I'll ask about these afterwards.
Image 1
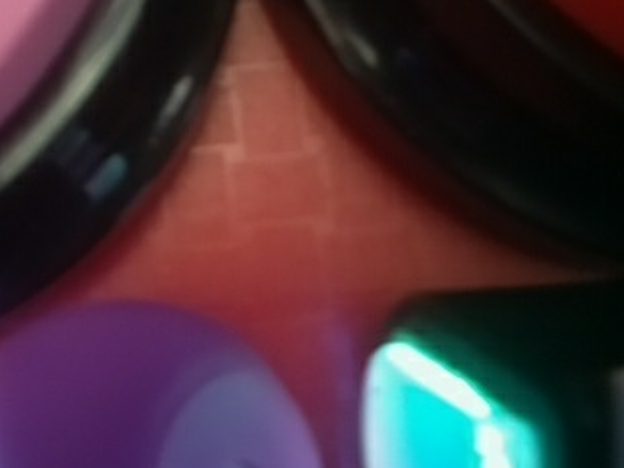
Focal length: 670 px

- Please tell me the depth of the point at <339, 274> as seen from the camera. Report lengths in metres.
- About 0.070m.
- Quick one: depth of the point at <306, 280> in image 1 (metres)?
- About 0.069m.
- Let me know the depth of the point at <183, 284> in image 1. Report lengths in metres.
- About 0.067m.
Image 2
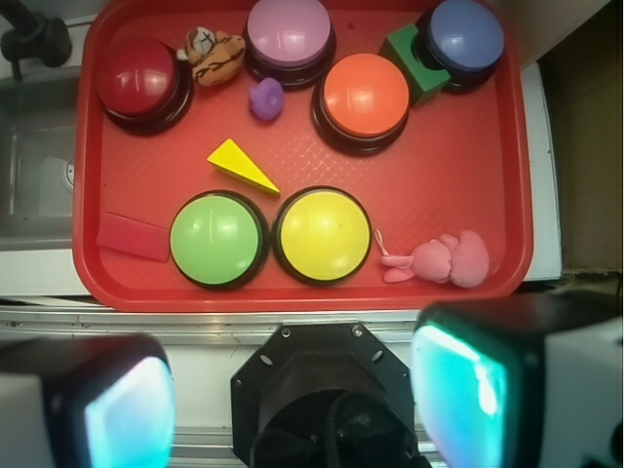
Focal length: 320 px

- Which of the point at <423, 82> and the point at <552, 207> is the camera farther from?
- The point at <552, 207>.
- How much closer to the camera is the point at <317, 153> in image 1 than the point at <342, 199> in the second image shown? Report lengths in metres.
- 0.191m.
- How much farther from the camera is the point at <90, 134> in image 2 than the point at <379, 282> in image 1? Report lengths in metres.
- 0.210m.
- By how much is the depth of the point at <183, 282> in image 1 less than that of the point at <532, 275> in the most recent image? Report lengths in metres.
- 0.235m.
